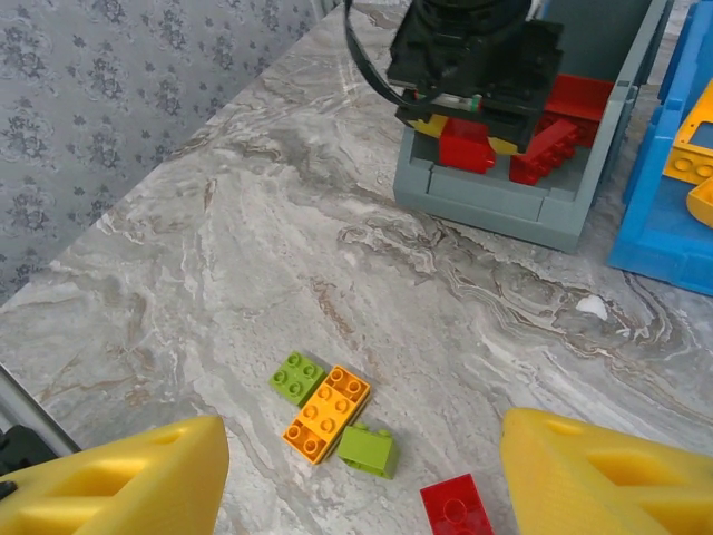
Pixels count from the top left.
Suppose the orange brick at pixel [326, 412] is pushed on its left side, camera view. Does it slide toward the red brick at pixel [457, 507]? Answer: yes
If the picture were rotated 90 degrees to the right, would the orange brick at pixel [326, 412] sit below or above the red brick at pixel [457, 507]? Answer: above
